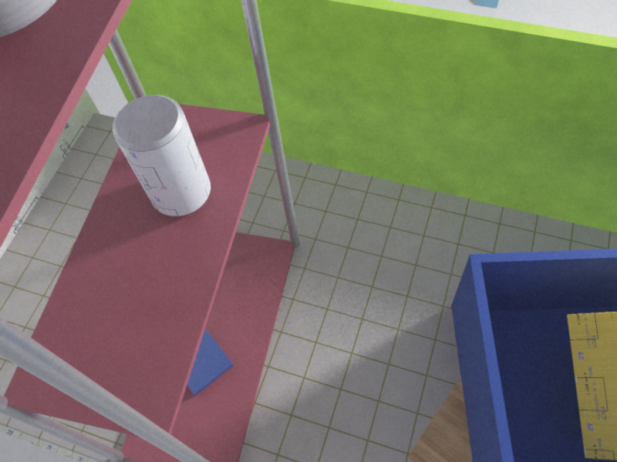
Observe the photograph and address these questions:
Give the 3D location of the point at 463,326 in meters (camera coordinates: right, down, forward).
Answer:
(0.211, 0.131, 0.802)

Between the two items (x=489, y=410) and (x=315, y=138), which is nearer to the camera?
(x=489, y=410)

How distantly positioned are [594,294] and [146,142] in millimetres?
647

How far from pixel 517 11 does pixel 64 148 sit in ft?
6.389

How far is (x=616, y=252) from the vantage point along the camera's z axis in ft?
2.402

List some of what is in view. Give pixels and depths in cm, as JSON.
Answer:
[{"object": "can", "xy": [163, 154], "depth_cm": 53.4}, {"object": "tile", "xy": [207, 364], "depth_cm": 85.7}]

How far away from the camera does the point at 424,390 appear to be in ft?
2.733

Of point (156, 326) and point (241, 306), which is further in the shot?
point (241, 306)

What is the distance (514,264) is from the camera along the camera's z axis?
744 mm

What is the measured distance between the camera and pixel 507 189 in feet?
3.631

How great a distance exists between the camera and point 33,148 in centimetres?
28.4

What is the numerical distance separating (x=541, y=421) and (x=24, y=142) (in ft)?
2.455

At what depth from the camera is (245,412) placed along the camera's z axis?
82.8 centimetres

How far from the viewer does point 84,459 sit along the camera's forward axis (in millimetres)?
1440

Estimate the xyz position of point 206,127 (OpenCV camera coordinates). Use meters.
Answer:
(-0.119, -0.121, 0.686)

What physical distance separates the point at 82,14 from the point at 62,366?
0.195 meters

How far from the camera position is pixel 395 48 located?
0.902 m
